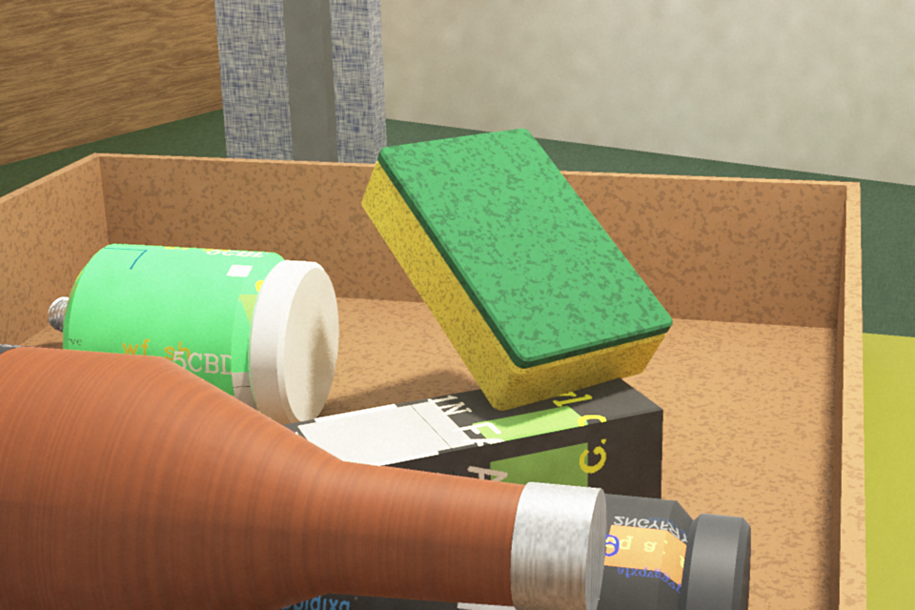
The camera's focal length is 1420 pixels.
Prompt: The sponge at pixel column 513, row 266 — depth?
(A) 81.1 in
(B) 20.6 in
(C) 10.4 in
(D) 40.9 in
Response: (B) 20.6 in

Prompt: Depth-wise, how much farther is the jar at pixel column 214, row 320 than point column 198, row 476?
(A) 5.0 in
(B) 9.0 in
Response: (B) 9.0 in

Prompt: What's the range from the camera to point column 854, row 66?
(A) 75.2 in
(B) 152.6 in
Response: (B) 152.6 in

